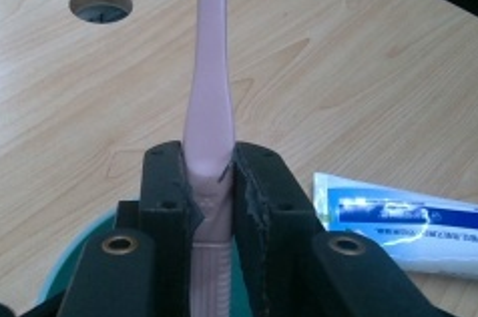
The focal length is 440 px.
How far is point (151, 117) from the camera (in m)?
0.279
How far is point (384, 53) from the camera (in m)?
0.341
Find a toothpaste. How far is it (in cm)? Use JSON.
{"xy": [448, 237], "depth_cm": 22.1}
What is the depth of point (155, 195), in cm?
8.7
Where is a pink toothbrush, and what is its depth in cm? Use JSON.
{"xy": [207, 129], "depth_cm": 10.4}
